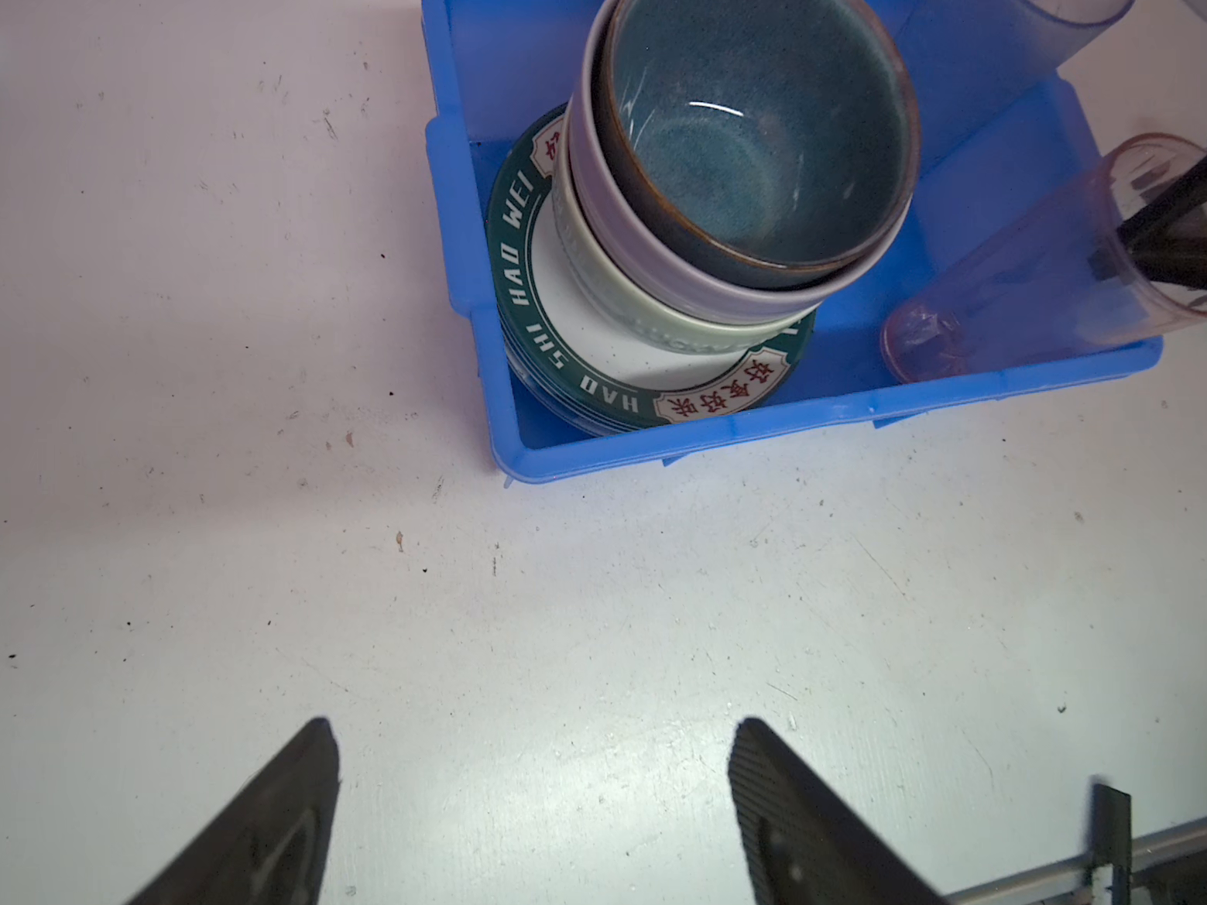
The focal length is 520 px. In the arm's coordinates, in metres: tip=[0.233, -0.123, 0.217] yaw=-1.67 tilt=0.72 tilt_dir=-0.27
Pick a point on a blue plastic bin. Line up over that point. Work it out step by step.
Blue plastic bin: at (502, 46)
Spot straight below the gripper: (476, 645)
Gap right in the picture ≈ 0.005 m
Gap up in the picture ≈ 0.302 m
Picture right, in the arm's axes = (cos(yaw), sin(yaw)) = (cos(-1.67), sin(-1.67)) = (-0.099, -0.995)
Picture up, in the arm's axes = (-sin(yaw), cos(yaw)) = (0.995, -0.099)
Move = gap right × picture right + gap up × picture up = 0.005 × (-0.099, -0.995) + 0.302 × (0.995, -0.099) = (0.300, -0.035) m
New position = tip + move = (0.233, -0.123) + (0.300, -0.035) = (0.533, -0.158) m
Distance to move = √(0.300² + (-0.035)²) = 0.302 m
Lined up to begin with (within 0.02 m)? 0.302 ≥ 0.02, so no
